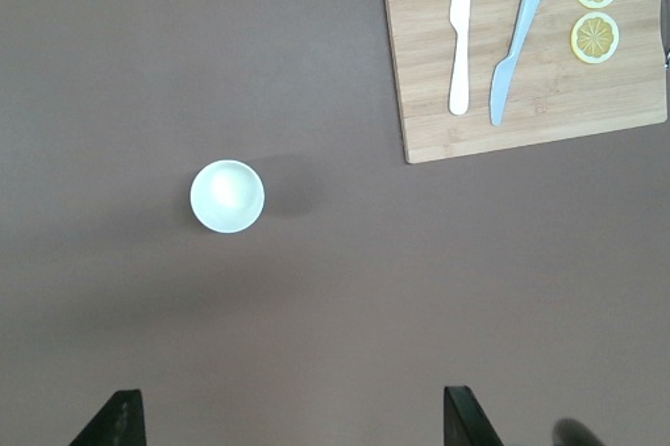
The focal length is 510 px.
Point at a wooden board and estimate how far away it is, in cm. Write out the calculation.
Pixel: (562, 96)
Edges: (393, 59), (659, 22)
Apparent size = √((659 − 393)² + (59 − 22)²) = 269 px
Real size ≈ 32.7 cm
Depth = focal length × real size / apparent size = 510 × 32.7 / 269 = 62.0 cm
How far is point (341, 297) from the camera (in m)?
0.645
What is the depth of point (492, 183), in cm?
63.5
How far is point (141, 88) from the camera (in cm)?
58.2
